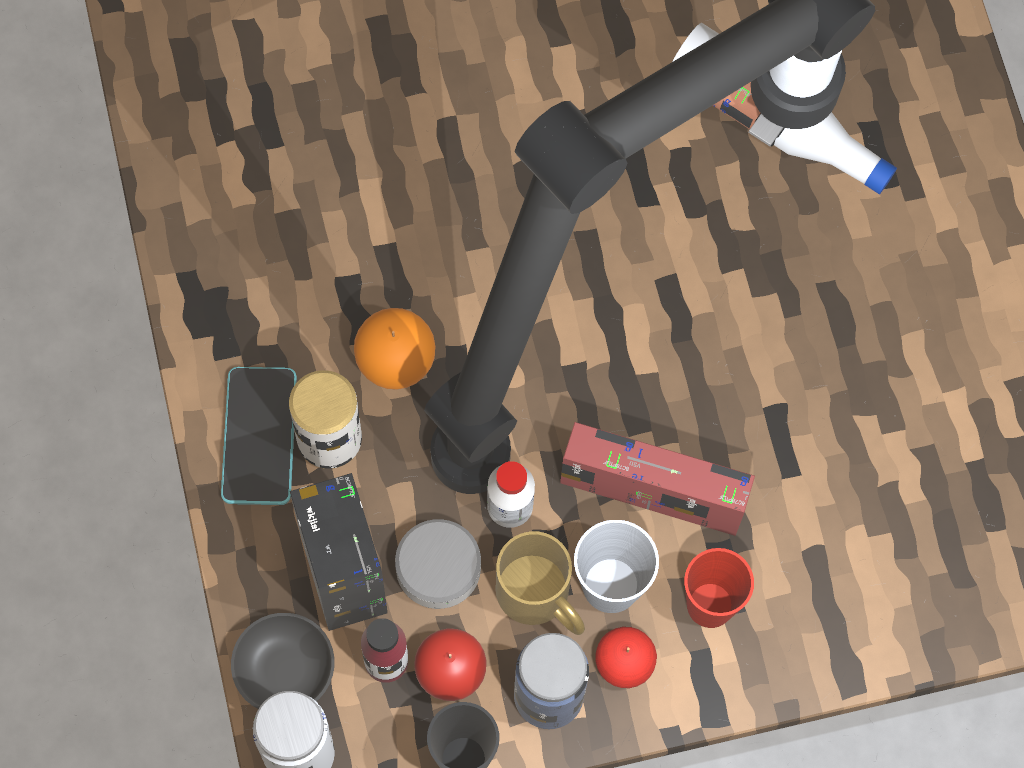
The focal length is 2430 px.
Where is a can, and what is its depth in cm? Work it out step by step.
Pixel: (326, 419)
Opposite edges: (293, 426), (358, 412)
Span in pixels = sqrt((358 - 293)^2 + (426 - 412)^2) = 66 px
Physical span ≈ 6.5 cm
Distance from the camera = focal length * physical span / span in pixels = 2430 * 6.5 / 66 = 239.3 cm
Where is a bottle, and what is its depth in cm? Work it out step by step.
Pixel: (510, 494)
Opposite edges: (488, 492), (533, 496)
Span in pixels = sqrt((533 - 488)^2 + (496 - 492)^2) = 45 px
Physical span ≈ 4.4 cm
Distance from the camera = focal length * physical span / span in pixels = 2430 * 4.4 / 45 = 237.6 cm
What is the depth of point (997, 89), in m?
2.623
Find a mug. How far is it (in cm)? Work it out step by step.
Pixel: (536, 581)
Opposite edges: (524, 533), (542, 622)
Span in pixels = sqrt((542 - 524)^2 + (622 - 533)^2) = 91 px
Physical span ≈ 9.1 cm
Distance from the camera = focal length * physical span / span in pixels = 2430 * 9.1 / 91 = 243.0 cm
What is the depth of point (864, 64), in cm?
263.1
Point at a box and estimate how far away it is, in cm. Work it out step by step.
Pixel: (340, 551)
Opposite edges: (308, 561), (372, 542)
Span in pixels = sqrt((372 - 308)^2 + (561 - 542)^2) = 67 px
Physical span ≈ 6.2 cm
Distance from the camera = focal length * physical span / span in pixels = 2430 * 6.2 / 67 = 224.9 cm
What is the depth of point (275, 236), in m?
2.555
